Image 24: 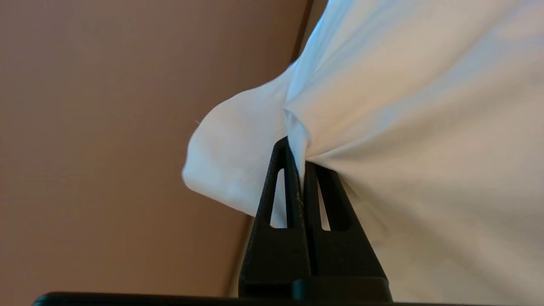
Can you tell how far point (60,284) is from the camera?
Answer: 672mm
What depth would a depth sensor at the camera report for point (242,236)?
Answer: 1195mm
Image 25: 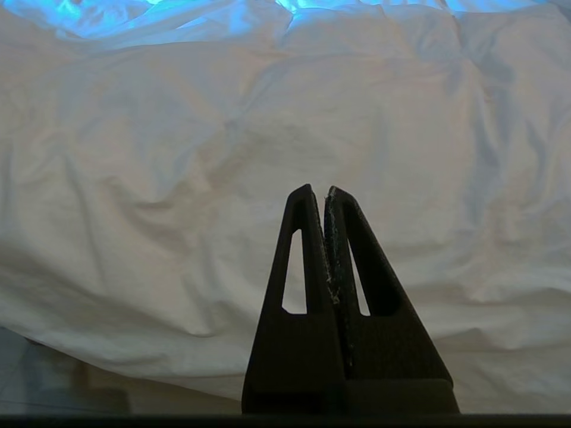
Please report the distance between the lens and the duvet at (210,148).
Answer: 444mm
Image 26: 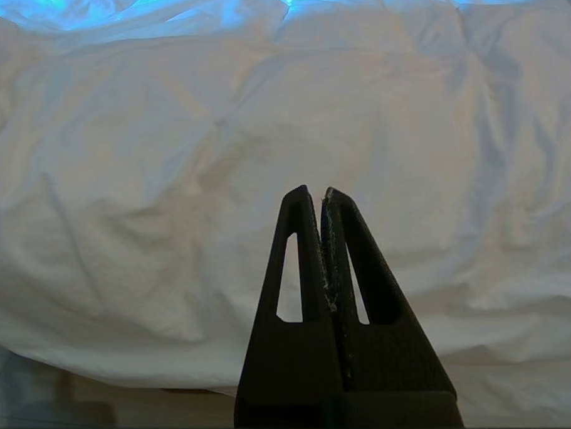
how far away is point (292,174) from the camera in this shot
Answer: 427mm
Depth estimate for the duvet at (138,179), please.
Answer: 433mm
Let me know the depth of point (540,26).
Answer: 598mm
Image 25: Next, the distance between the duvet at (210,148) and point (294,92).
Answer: 123mm
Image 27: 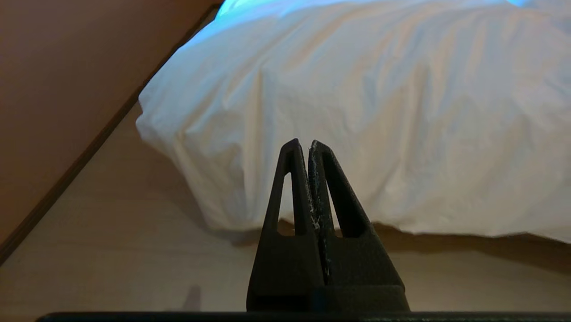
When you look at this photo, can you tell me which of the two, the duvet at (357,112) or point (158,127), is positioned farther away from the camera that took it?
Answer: point (158,127)
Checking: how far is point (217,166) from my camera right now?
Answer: 630mm
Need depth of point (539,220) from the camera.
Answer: 587mm
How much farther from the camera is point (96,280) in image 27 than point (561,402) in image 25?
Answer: 484mm
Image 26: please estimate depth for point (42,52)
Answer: 558mm
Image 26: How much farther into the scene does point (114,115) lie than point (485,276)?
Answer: 73mm
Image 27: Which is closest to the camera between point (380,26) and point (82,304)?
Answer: point (380,26)
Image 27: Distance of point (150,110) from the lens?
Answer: 647mm
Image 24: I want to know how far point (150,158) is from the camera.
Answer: 865mm
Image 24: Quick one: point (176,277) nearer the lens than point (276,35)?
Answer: yep
